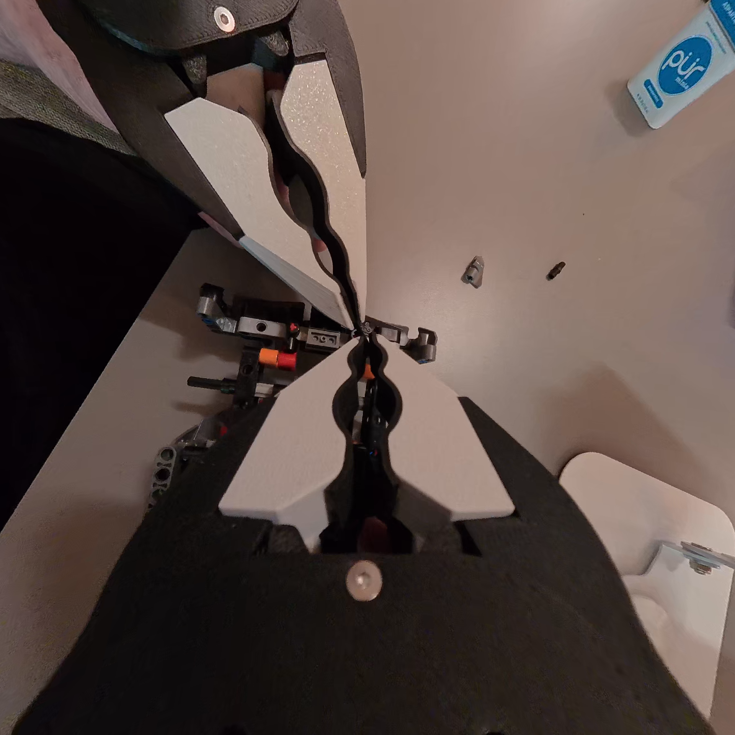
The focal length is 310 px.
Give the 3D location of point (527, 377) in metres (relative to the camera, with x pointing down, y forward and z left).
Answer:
(0.008, 0.231, -0.120)

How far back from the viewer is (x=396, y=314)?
21.6 centimetres

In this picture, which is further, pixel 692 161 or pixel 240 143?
pixel 692 161

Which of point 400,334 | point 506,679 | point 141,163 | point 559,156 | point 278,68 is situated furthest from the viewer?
point 141,163

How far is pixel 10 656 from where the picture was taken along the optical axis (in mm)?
155

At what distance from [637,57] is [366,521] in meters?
0.465

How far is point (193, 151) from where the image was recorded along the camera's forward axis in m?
0.105

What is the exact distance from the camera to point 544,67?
0.873 ft

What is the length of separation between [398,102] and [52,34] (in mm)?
202

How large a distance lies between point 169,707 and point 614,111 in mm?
435

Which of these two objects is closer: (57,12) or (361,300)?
(57,12)

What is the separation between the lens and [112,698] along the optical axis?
1.50 inches

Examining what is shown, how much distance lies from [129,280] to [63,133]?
0.163 meters

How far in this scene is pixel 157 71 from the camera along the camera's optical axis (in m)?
0.096

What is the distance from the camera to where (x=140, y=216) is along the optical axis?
9.85 inches

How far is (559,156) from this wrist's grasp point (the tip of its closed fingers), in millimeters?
252

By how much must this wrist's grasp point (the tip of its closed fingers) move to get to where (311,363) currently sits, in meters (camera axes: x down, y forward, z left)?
(0.013, 0.029, 0.034)

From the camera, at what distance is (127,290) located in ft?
0.772

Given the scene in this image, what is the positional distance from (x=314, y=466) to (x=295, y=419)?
18 mm

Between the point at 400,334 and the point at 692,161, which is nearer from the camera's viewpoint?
the point at 400,334

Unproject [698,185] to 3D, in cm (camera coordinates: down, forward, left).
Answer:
(-16.9, 28.6, -30.7)

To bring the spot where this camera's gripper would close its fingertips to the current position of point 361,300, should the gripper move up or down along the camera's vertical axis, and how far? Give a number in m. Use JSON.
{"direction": "up", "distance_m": 0.018}

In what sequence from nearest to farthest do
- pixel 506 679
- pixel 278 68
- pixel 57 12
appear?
pixel 506 679 < pixel 57 12 < pixel 278 68

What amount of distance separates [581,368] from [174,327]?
0.291 metres

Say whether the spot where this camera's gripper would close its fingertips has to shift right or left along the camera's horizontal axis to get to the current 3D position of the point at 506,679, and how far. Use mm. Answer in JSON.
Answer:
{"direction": "right", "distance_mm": 18}

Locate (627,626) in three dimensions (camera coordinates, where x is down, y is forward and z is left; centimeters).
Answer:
(4.0, 4.8, -4.0)

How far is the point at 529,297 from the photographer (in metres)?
0.239
